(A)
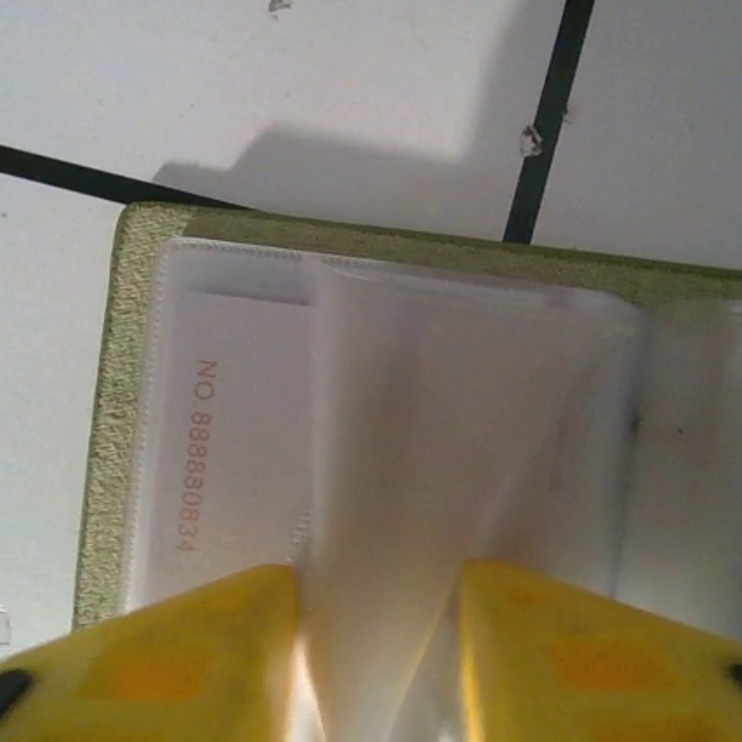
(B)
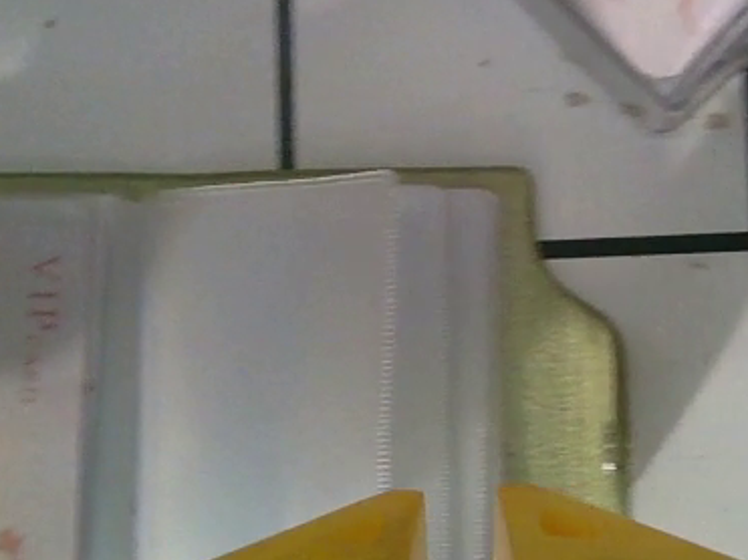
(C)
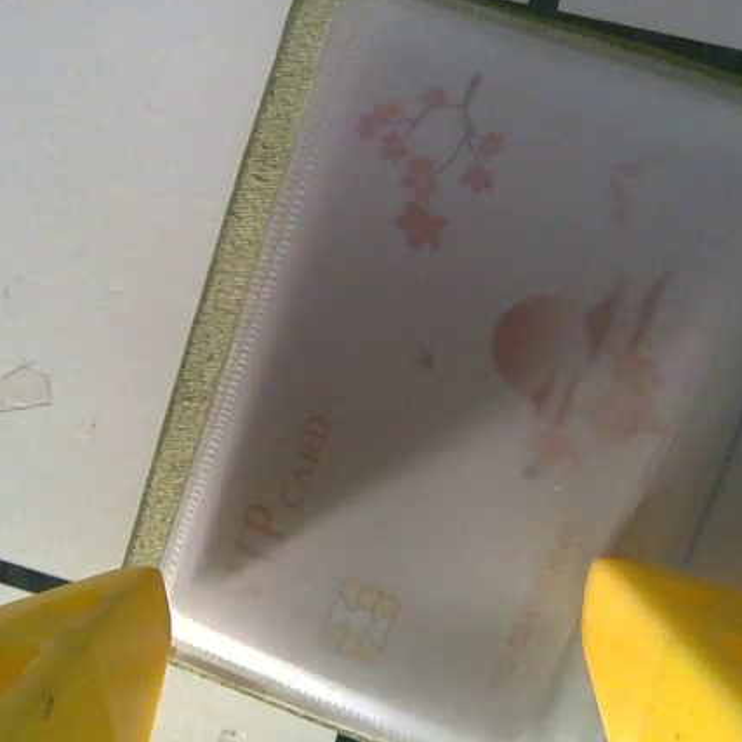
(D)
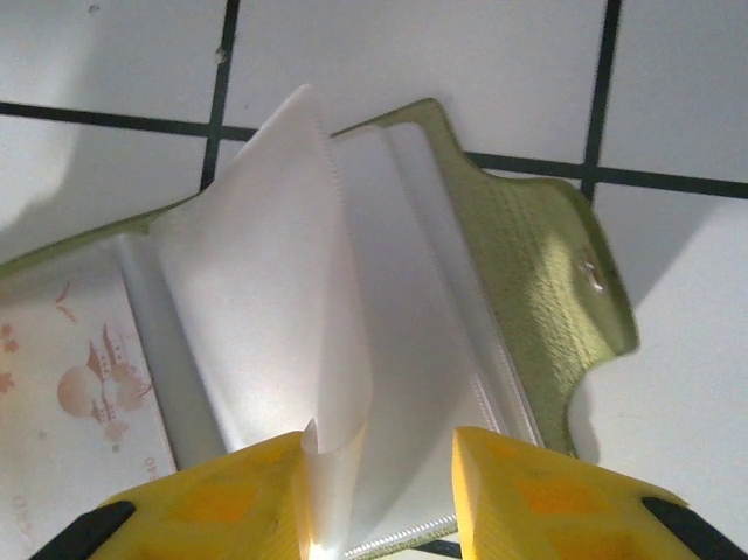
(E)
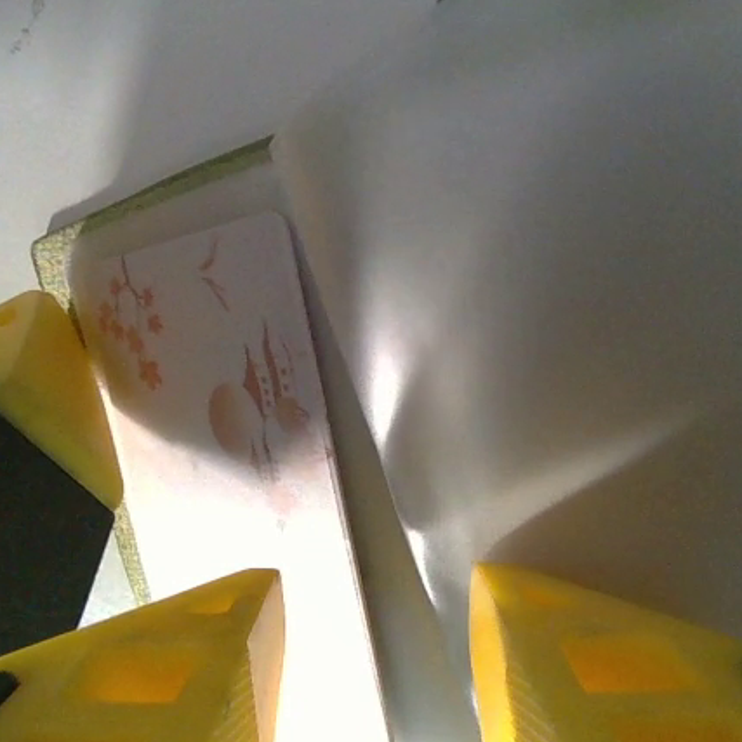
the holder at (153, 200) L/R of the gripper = left
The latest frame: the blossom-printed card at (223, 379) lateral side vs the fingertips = left
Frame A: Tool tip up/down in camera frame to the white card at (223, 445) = up
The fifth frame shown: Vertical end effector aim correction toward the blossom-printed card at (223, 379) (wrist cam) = up
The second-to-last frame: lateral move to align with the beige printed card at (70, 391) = 3 in left
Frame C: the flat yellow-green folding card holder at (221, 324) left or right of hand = left
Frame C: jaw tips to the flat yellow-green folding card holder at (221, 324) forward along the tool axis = 1 in
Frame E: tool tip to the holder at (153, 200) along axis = 2 in
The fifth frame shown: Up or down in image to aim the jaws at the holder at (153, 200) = up
